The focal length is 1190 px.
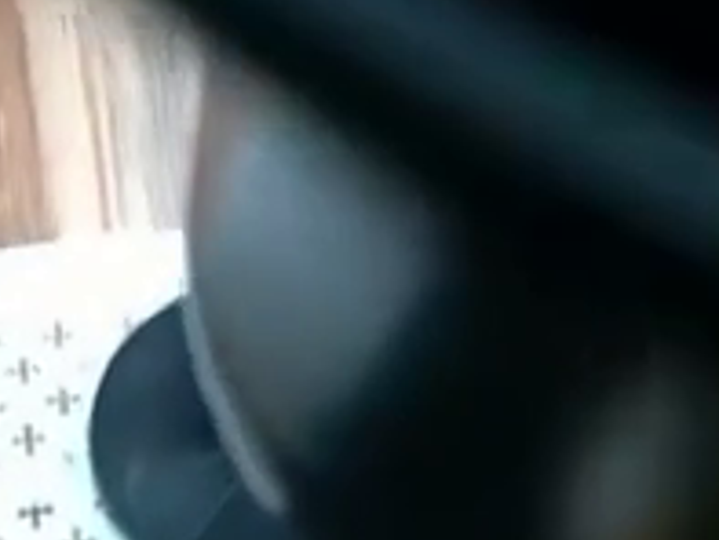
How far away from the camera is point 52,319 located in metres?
0.264

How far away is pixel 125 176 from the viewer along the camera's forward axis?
1.464 ft

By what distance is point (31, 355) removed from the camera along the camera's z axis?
0.847ft

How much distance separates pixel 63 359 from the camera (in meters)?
0.259

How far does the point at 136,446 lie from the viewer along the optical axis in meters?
0.242

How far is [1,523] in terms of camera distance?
0.239m

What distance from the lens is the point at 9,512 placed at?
0.240 m

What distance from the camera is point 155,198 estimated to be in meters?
0.443

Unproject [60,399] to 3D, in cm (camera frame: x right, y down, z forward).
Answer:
(-6.6, 2.8, 25.5)

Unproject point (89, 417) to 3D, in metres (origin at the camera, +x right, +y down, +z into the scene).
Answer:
(-0.059, 0.032, 0.252)

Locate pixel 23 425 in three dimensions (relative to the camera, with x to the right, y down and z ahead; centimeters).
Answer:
(-7.3, 3.3, 25.0)

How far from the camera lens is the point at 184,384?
0.243 metres
